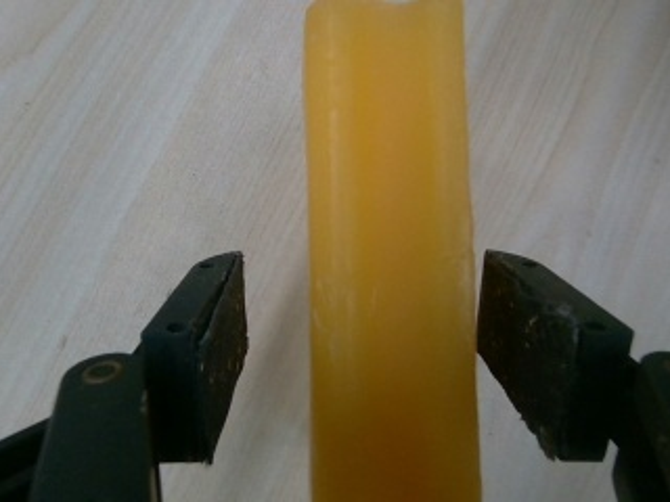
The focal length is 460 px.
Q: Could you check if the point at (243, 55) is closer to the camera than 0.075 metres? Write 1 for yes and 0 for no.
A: 0
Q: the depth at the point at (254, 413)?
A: 0.146 metres
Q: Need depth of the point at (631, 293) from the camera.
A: 0.157 metres
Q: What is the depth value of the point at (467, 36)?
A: 0.160 metres
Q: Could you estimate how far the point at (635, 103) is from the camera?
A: 0.162 metres
